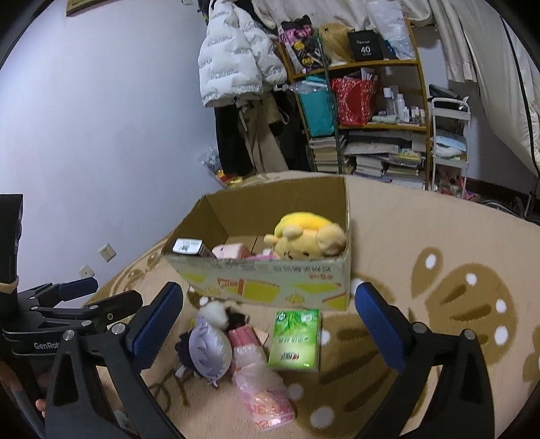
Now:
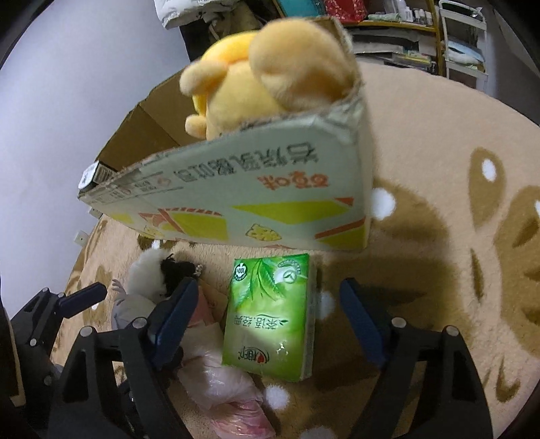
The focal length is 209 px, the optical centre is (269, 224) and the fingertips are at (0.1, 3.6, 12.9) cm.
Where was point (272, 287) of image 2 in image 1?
[300, 323]
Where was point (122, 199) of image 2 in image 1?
[217, 268]
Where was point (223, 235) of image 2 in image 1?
[270, 299]
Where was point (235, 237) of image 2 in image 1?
[277, 300]
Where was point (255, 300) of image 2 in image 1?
[291, 329]
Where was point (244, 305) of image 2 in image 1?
[285, 332]
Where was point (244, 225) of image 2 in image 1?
[288, 293]
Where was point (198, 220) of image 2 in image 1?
[259, 288]
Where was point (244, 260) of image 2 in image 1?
[283, 311]
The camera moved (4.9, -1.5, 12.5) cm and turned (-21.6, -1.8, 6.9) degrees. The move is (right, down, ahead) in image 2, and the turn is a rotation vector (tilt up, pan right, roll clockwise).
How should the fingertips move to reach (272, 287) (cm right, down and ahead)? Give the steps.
Same point in image 1: (300, 323)
Lens distortion: too large to triangulate
Depth by eye ≈ 11.4 cm
Right of the camera ≈ 0.1 cm
Down from the camera ≈ 3.6 cm
From the fingertips = (right, down, depth) − fingertips = (0.1, 3.6, 11.4) − (0.1, 3.6, 12.9) = (0.0, 0.0, -1.5) cm
Between the fingers? yes
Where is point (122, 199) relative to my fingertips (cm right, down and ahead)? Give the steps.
Same point in image 1: (217, 268)
Lens distortion: too large to triangulate
Depth by eye ≈ 11.7 cm
Right of the camera ≈ -10.2 cm
Down from the camera ≈ -1.7 cm
From the fingertips = (right, down, depth) − fingertips = (-10.2, -1.7, 11.7) − (0.1, 3.6, 12.9) = (-10.3, -5.3, -1.2) cm
Between the fingers? no
